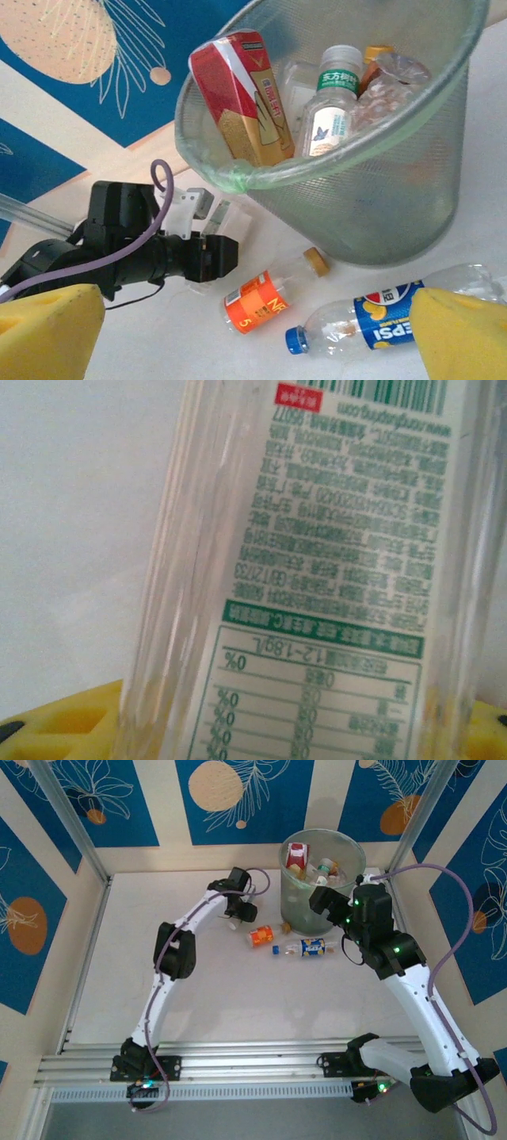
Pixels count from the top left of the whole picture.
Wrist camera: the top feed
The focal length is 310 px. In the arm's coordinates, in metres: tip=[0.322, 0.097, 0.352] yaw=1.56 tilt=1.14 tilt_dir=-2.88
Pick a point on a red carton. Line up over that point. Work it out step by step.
Red carton: pixel (241, 95)
Where the gripper would land: (413, 376)
Gap right in the picture: about -0.056 m
Gap up in the picture: about 0.207 m
Picture right, in the arm's axes = (cos(yaw), sin(yaw)) = (cos(1.56), sin(1.56)) = (0.011, 1.000)
Picture up, in the arm's axes = (-sin(yaw), cos(yaw)) = (-1.000, 0.011)
Move = gap right * picture right + gap up * picture up = -0.056 * (0.011, 1.000) + 0.207 * (-1.000, 0.011) = (-0.208, -0.054) m
New position = tip + move = (0.322, 0.097) + (-0.208, -0.054) = (0.114, 0.043) m
Length of the move = sqrt((-0.208)^2 + (-0.054)^2) = 0.215 m
Lined up before the move (within 0.02 m)? 0.215 >= 0.02, so no
